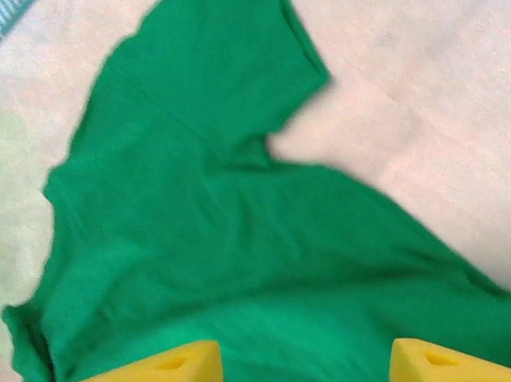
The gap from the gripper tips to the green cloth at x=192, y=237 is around 249 millimetres.
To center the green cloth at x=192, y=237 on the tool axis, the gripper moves 85 millimetres to the left and 95 millimetres down.
